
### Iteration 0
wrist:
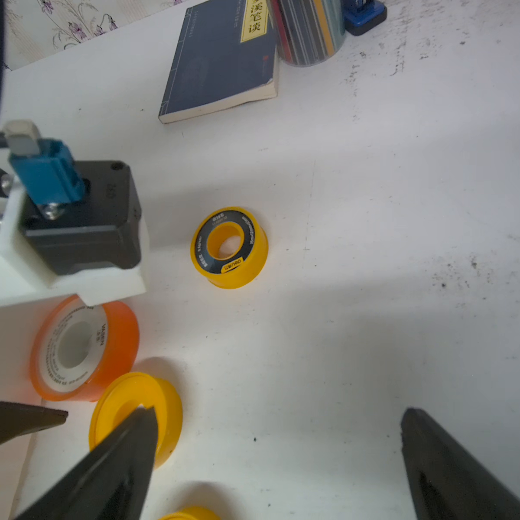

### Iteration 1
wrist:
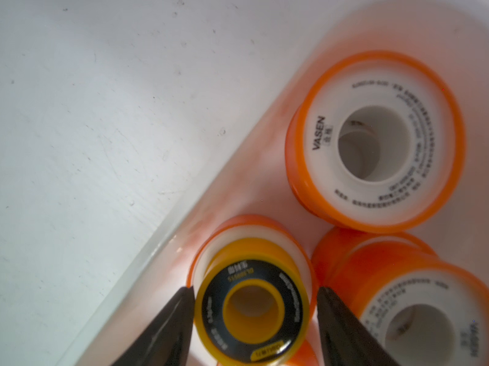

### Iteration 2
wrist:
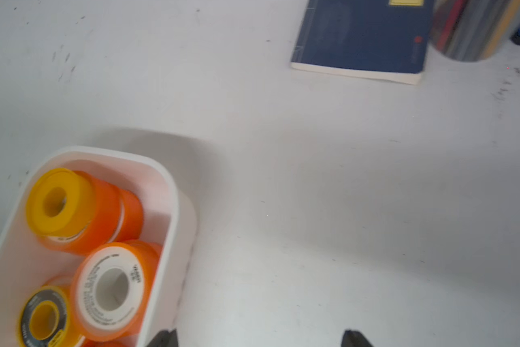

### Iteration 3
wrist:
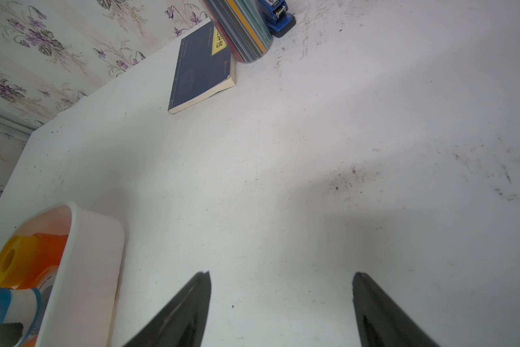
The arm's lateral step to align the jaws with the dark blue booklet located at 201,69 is 0.131 m to the left.
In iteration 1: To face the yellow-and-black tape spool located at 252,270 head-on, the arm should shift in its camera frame up.
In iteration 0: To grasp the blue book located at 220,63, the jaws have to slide left.
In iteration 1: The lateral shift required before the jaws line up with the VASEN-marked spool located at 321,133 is 0.029 m to the right.
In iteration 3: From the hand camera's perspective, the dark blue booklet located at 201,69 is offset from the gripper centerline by 0.087 m up.
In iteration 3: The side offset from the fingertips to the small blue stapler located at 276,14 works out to 0.002 m to the left.
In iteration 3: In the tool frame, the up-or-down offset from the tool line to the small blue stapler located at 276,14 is 0.152 m up.
